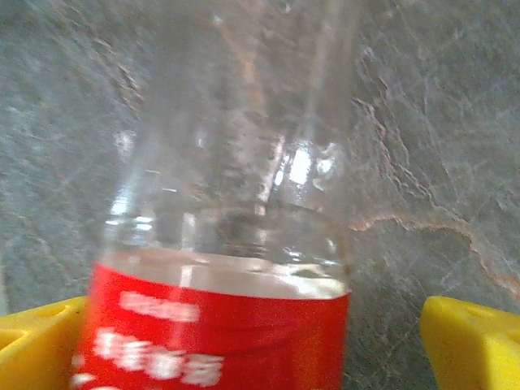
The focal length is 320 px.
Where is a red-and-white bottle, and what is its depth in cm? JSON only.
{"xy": [249, 114], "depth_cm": 11.8}
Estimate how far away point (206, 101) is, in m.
0.12
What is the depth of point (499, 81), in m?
0.12
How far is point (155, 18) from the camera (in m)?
0.13
